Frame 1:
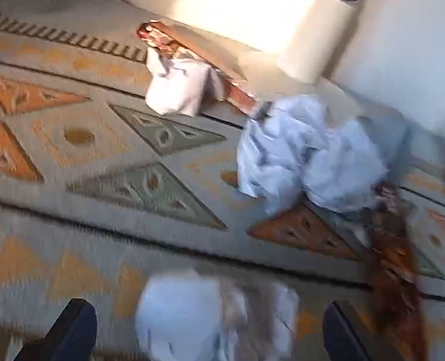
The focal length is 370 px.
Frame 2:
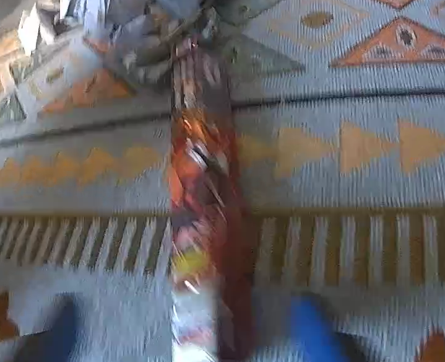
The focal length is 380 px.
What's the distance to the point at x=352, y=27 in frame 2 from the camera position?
0.189m.

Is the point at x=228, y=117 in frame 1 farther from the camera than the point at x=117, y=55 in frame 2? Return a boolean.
True

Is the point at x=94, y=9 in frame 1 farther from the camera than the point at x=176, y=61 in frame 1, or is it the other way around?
The point at x=94, y=9 in frame 1.

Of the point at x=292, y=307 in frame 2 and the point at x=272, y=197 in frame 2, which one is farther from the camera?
The point at x=272, y=197 in frame 2.

